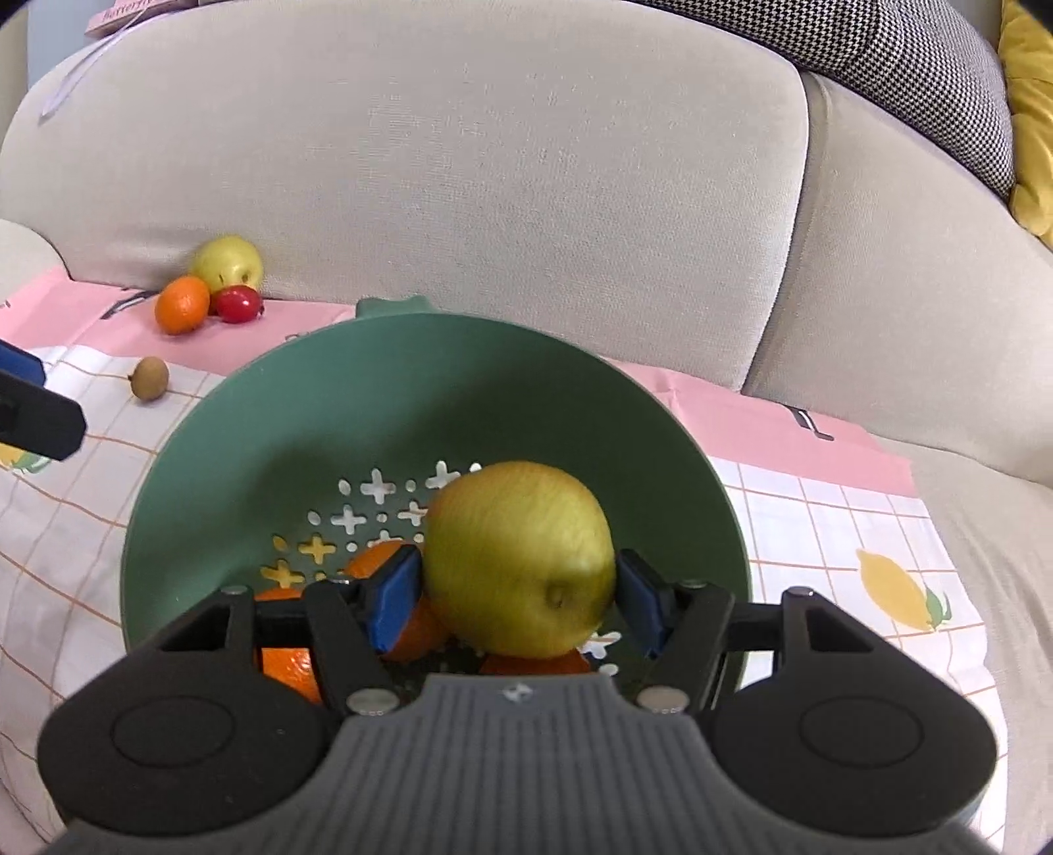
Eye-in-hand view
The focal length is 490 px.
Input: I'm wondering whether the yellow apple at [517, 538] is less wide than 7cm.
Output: Yes
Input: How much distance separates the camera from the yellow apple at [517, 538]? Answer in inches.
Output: 4.7in from the camera.
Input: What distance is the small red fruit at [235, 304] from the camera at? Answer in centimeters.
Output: Maybe 30.8cm.
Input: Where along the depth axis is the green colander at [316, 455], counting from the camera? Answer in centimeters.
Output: About 20.5cm from the camera.
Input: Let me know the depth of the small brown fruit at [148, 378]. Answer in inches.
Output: 9.4in from the camera.
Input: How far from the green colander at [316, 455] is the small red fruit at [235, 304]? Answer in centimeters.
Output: ~18.9cm
